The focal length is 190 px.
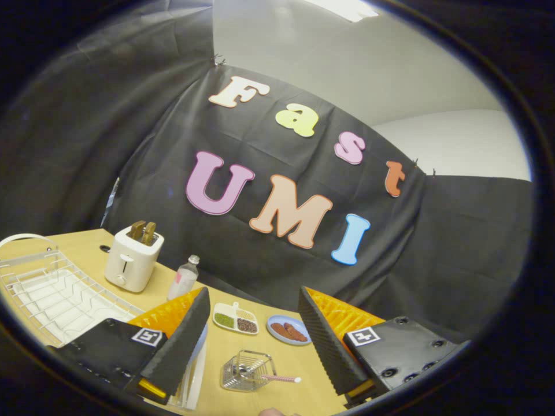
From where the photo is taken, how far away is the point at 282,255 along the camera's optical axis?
89.9 cm

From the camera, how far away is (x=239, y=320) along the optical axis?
1.683ft

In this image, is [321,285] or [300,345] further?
[321,285]

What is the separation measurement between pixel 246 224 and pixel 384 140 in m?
1.20

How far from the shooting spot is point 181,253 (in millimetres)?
800

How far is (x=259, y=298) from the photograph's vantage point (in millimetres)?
852

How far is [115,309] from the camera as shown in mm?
254

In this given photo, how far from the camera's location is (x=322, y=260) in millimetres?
941

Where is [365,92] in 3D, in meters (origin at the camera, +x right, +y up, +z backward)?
(1.172, 1.689, -1.777)

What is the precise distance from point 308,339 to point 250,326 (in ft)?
0.75

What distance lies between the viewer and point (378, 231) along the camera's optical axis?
3.438 feet

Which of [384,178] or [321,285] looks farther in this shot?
[384,178]

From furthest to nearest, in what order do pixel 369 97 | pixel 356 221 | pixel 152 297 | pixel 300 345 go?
pixel 369 97 > pixel 356 221 > pixel 300 345 > pixel 152 297

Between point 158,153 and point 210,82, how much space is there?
639mm

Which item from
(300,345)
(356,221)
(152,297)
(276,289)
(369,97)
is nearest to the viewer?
(152,297)

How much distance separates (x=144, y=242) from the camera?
43.4 centimetres

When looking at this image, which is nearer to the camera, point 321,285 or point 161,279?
point 161,279

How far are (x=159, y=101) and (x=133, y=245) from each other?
867 mm

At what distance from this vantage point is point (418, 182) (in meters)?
1.17

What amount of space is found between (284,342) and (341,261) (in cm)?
60.4

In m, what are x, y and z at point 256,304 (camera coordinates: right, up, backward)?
(-0.082, -0.474, -0.714)

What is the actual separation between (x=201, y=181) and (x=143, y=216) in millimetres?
359

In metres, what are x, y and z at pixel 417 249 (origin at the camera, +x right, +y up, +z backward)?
(0.935, -0.293, -0.965)
